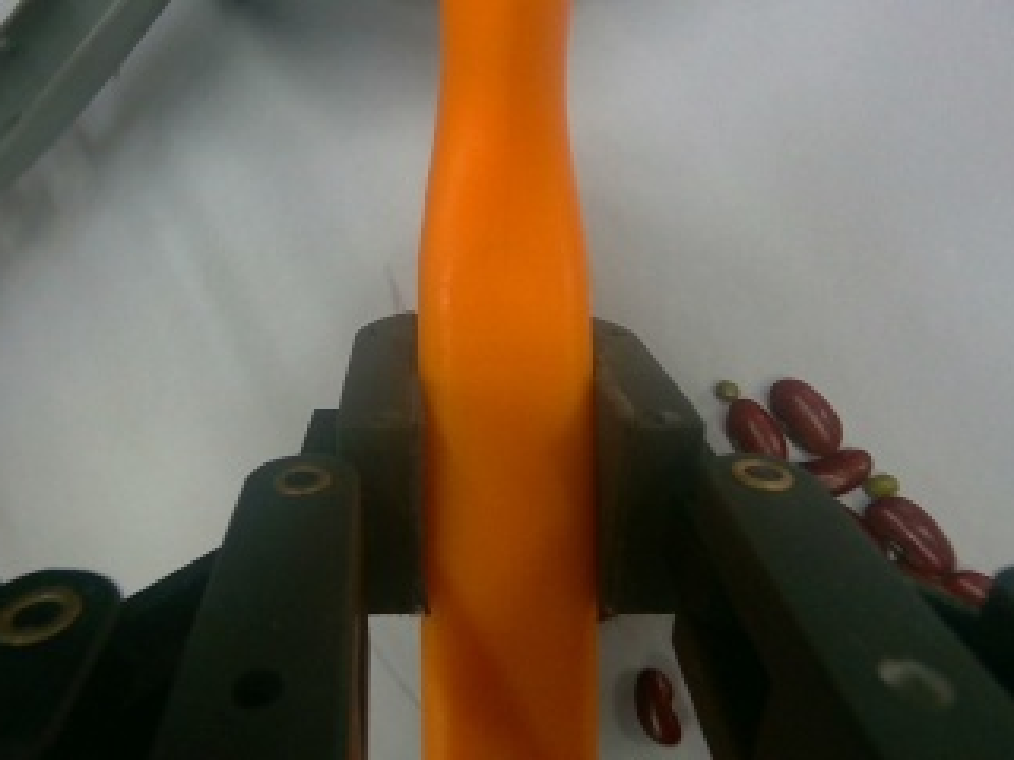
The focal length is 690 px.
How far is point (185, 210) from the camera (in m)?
0.199
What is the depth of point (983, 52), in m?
0.126
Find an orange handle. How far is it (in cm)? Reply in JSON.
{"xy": [508, 372], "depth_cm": 7.1}
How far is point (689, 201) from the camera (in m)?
0.145
